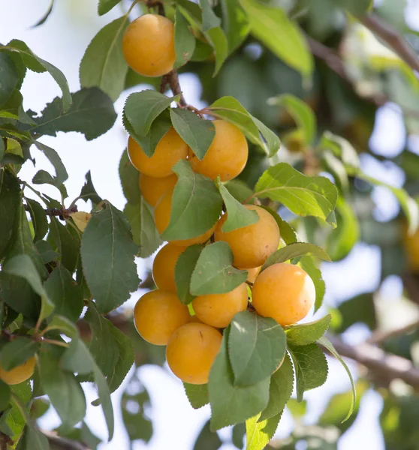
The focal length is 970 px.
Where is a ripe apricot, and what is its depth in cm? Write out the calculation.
Location: (251, 239)
Edge pixels: (231, 249), (277, 226)
Apparent size = √((277 - 231)² + (249 - 226)²) = 51 px
Physical size ≈ 2.5 cm
Distance = focal length · physical size / apparent size = 970 · 2.5 / 51 = 47.5 cm
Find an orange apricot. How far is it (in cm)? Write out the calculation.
Location: (284, 293)
Edge pixels: (251, 289), (315, 297)
Apparent size = √((315 - 251)² + (297 - 289)²) = 64 px
Physical size ≈ 3.0 cm
Distance = focal length · physical size / apparent size = 970 · 3.0 / 64 = 45.5 cm
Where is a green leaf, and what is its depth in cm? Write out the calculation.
Location: (109, 258)
Edge pixels: (106, 201), (112, 309)
Apparent size = √((112 - 106)² + (309 - 201)²) = 108 px
Physical size ≈ 5.3 cm
Distance = focal length · physical size / apparent size = 970 · 5.3 / 108 = 47.6 cm
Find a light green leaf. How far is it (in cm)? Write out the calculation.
Location: (254, 347)
Edge pixels: (251, 384), (257, 315)
Apparent size = √((257 - 251)² + (384 - 315)²) = 69 px
Physical size ≈ 3.1 cm
Distance = focal length · physical size / apparent size = 970 · 3.1 / 69 = 43.6 cm
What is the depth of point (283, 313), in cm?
46.3
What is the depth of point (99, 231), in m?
0.481
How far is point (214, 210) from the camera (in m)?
0.477
